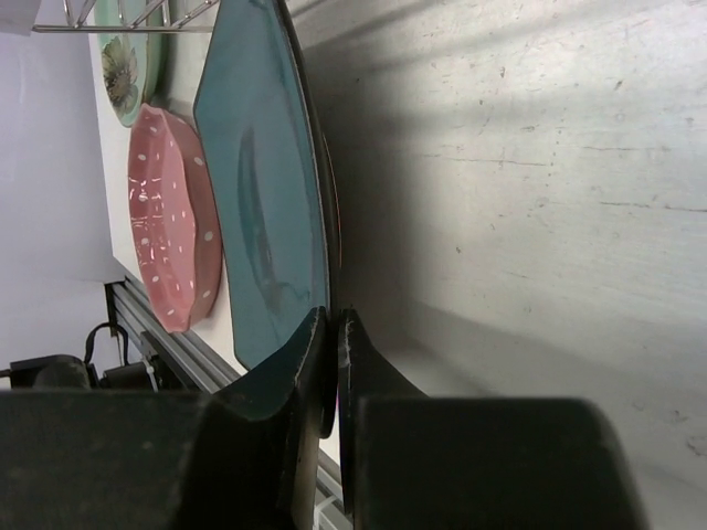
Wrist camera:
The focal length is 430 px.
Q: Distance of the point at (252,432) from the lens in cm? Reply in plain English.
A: That's 4.4 cm.
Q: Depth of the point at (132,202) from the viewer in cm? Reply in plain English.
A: 44.0 cm or so.
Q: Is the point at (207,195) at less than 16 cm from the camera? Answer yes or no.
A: No
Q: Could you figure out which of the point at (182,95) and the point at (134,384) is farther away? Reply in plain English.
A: That would be the point at (134,384).
